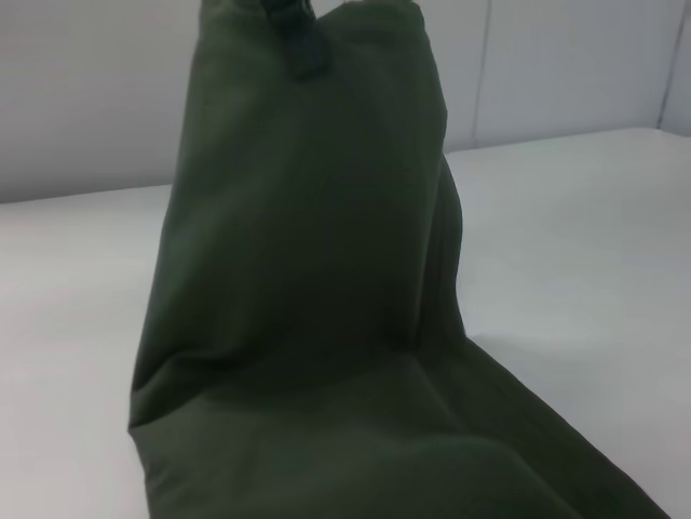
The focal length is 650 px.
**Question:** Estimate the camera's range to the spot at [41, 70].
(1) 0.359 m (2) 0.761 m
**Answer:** 2

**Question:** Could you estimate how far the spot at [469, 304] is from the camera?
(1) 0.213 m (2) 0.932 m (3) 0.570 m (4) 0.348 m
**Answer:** 3

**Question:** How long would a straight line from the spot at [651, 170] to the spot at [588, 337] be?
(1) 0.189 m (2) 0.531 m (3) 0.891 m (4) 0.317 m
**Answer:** 2

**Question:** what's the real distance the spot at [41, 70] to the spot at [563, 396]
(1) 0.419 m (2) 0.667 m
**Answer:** 2

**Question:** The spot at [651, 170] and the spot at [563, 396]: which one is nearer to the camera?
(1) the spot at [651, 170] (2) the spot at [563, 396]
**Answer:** 2

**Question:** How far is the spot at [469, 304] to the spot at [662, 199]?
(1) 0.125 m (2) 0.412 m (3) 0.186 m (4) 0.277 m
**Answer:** 2

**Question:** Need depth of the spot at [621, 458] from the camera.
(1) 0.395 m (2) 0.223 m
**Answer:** 1

